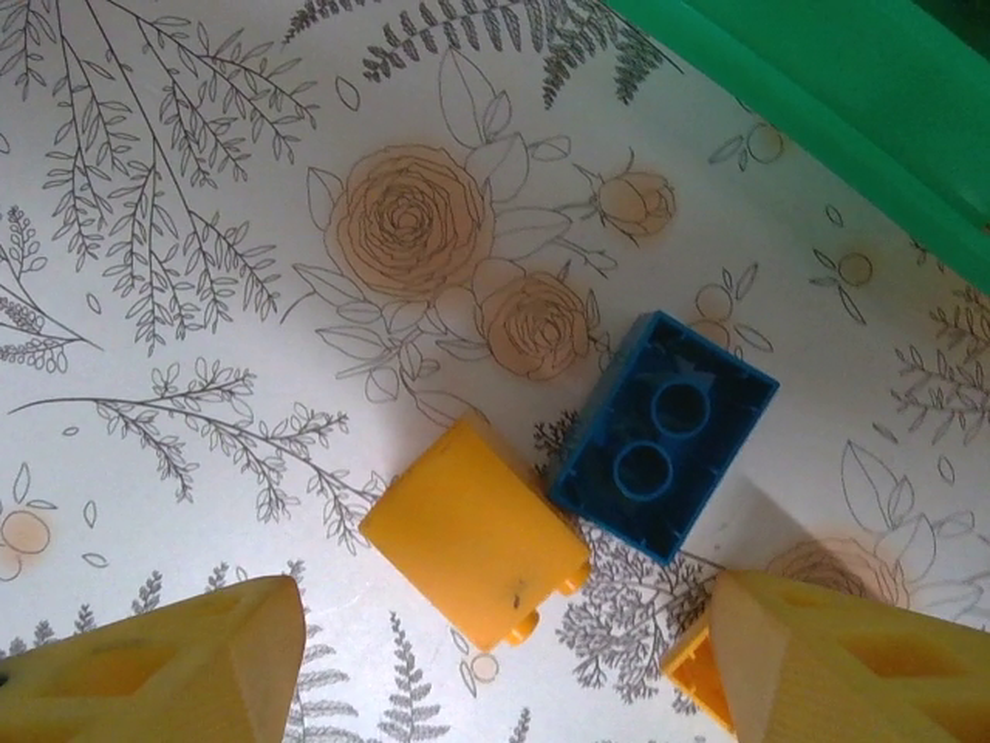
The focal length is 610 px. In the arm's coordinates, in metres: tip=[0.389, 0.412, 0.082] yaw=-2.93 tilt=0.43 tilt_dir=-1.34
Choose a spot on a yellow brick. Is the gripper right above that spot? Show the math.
Yellow brick: at (472, 534)
Going straight down, the gripper lands at: (506, 542)
Error right in the image ~ -0.007 m
Error up in the image ~ 0.001 m
Image right, in the arm's axes = (cos(yaw), sin(yaw)) = (cos(-2.93), sin(-2.93)) = (-0.978, -0.210)
Image up, in the arm's axes = (-sin(yaw), cos(yaw)) = (0.210, -0.978)
Move = error right * image right + error up * image up = -0.007 * (-0.978, -0.210) + 0.001 * (0.210, -0.978) = (0.007, 0.000) m
Goal = tip + move = (0.389, 0.412) + (0.007, 0.000) = (0.396, 0.412) m
Length of the move = sqrt(0.007**2 + 0.000**2) = 0.007 m
Lined up (within 0.02 m)? 0.007 < 0.02, so yes
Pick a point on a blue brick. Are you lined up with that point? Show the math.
Blue brick: at (665, 435)
Going straight down, the gripper lands at: (506, 542)
Error right in the image ~ 0.036 m
Error up in the image ~ 0.021 m
Image right, in the arm's axes = (cos(yaw), sin(yaw)) = (cos(-2.93), sin(-2.93)) = (-0.978, -0.210)
Image up, in the arm's axes = (-sin(yaw), cos(yaw)) = (0.210, -0.978)
Move = error right * image right + error up * image up = 0.036 * (-0.978, -0.210) + 0.021 * (0.210, -0.978) = (-0.031, -0.028) m
Goal = tip + move = (0.389, 0.412) + (-0.031, -0.028) = (0.358, 0.384) m
Length of the move = sqrt((-0.031)**2 + (-0.028)**2) = 0.042 m
Lined up (within 0.02 m)? 0.042 >= 0.02, so no
